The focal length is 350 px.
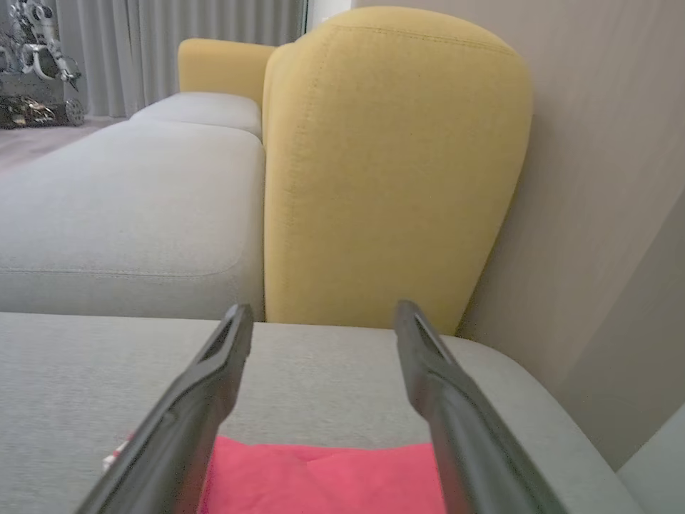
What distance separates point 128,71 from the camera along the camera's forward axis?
297.5 centimetres

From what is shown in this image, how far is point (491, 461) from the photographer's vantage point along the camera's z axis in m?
0.060

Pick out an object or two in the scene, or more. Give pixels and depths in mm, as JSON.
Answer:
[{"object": "wall", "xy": [631, 179], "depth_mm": 345}]

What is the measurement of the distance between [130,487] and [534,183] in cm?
50.8

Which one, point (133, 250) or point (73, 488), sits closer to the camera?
point (73, 488)

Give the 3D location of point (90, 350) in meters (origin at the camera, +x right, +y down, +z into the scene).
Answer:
(-0.219, 0.081, 0.285)

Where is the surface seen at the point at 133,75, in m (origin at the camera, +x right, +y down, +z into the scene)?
(-1.793, -1.564, 2.997)

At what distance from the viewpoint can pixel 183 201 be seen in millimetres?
644

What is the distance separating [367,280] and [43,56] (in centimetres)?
335.0

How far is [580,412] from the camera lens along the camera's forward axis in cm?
41.6

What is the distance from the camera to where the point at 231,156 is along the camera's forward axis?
1000mm

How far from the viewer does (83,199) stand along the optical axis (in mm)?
575

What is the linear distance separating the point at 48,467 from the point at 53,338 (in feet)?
0.475

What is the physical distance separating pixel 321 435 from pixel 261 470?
0.174 ft

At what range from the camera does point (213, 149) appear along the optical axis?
3.327 ft

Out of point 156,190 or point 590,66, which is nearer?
point 590,66

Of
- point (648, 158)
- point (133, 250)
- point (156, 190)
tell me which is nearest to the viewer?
point (648, 158)

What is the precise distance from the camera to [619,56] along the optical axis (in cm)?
36.6
